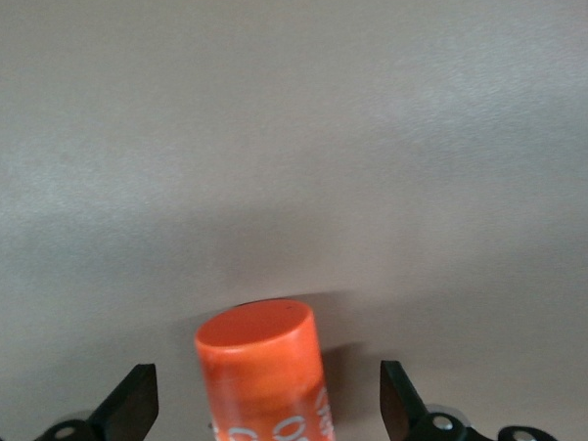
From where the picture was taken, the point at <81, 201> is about 6.4in away.
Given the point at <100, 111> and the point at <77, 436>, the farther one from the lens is the point at <100, 111>.
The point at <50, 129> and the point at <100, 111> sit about 0.9in from each other.
